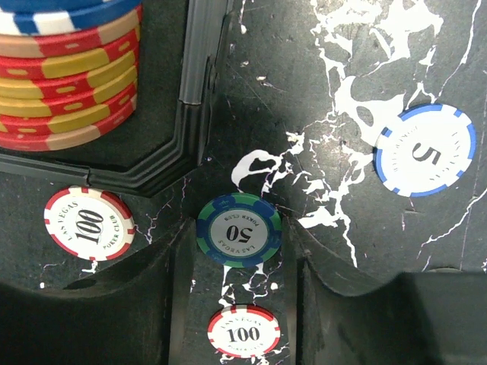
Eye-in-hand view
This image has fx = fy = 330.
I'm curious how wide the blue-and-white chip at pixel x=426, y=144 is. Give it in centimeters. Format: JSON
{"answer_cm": 4.0}
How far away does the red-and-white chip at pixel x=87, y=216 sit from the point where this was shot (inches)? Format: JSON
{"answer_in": 5.8}
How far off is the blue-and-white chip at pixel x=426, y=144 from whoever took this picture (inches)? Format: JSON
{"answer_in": 5.1}
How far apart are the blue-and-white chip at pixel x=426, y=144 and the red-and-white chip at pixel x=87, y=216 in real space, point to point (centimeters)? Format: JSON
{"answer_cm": 14.8}
